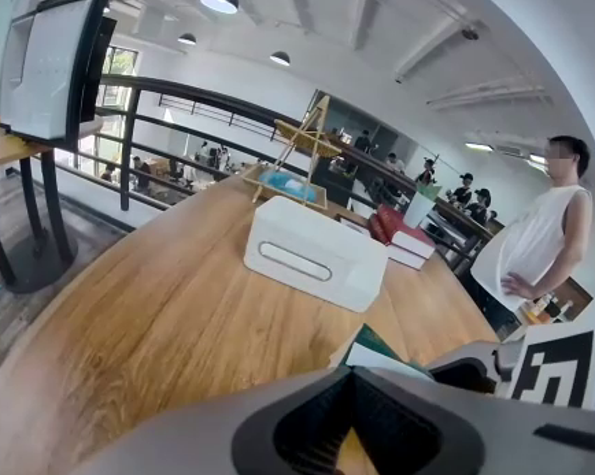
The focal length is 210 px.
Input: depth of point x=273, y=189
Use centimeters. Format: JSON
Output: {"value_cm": 60.1}
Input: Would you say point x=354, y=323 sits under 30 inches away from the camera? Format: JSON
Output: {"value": true}
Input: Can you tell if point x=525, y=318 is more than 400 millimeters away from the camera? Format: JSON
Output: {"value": true}
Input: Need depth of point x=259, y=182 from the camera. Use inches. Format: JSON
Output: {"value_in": 23.3}
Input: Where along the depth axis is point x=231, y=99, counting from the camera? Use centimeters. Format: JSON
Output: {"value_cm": 101.6}
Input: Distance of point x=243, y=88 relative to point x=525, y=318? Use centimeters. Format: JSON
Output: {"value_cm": 702.6}
